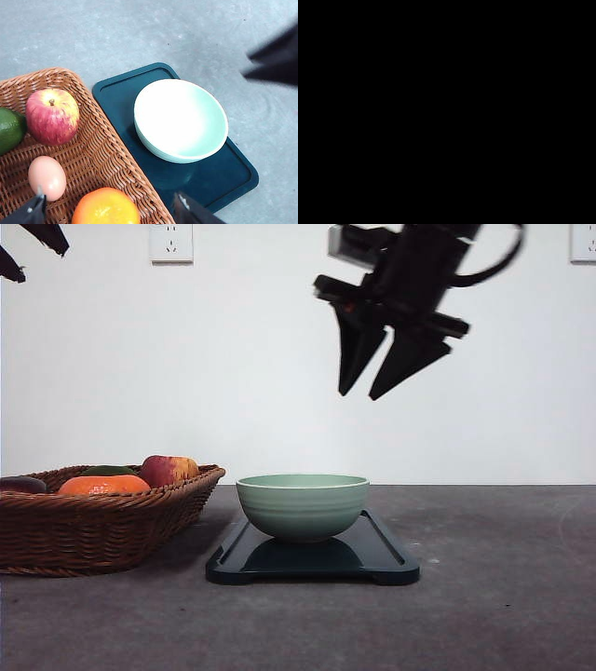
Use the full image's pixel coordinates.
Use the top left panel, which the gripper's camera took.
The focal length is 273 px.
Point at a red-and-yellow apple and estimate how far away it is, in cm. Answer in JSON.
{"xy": [52, 116], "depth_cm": 33.9}
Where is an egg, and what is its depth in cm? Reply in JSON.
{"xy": [47, 177], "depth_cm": 32.7}
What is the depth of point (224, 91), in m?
0.52
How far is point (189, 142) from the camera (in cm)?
42.9
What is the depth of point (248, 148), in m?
0.46
